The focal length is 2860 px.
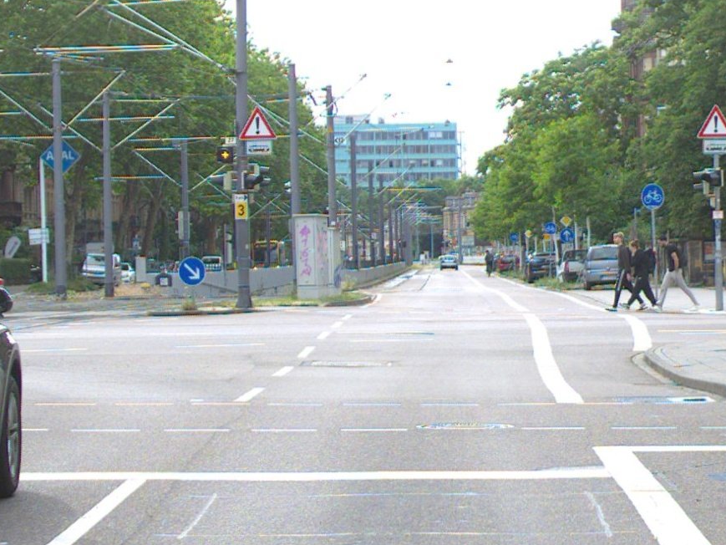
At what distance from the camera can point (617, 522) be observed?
15.1 meters

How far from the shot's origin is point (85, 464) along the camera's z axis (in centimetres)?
1897

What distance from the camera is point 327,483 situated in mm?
17536

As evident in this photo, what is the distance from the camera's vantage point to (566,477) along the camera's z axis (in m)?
17.6

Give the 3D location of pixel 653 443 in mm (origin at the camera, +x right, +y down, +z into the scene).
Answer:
(2076, 1213, 20344)

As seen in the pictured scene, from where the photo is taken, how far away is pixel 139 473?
18.2 metres

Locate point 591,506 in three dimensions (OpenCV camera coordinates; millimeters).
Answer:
(1273, 1293, 15884)

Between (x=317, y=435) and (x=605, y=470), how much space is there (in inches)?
155

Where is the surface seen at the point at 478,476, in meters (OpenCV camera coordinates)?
(0.72, 1.26, 17.92)

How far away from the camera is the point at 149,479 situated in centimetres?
1758

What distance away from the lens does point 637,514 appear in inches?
610

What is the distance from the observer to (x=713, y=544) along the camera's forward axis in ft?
46.0

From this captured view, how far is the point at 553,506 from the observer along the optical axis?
52.5 feet
